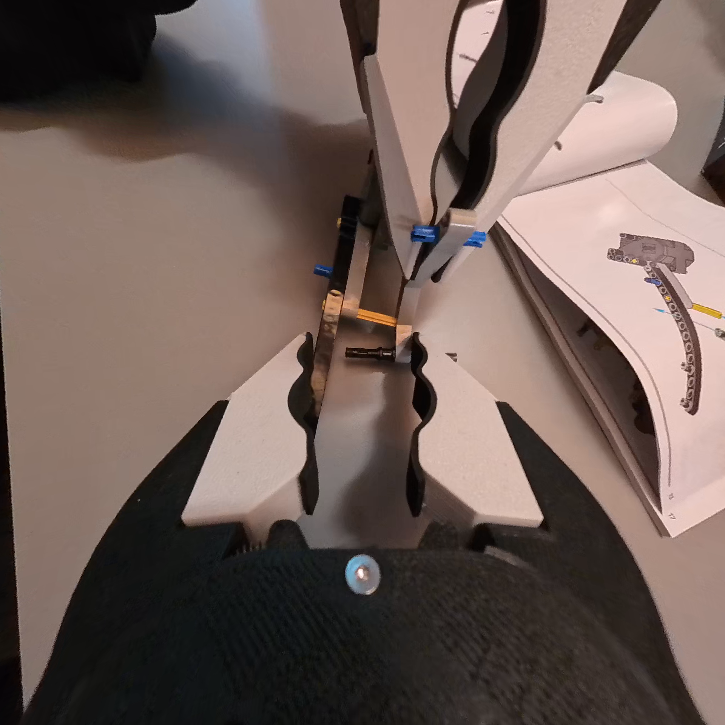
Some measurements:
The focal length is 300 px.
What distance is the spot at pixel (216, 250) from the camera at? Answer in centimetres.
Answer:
17.0
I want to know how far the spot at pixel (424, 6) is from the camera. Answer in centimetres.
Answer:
7.1
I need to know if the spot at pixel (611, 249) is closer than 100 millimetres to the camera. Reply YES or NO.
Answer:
NO
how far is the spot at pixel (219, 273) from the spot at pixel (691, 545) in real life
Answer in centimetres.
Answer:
27.3
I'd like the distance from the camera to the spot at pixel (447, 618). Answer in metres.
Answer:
0.045
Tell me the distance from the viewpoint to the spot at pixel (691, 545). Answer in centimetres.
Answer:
14.6
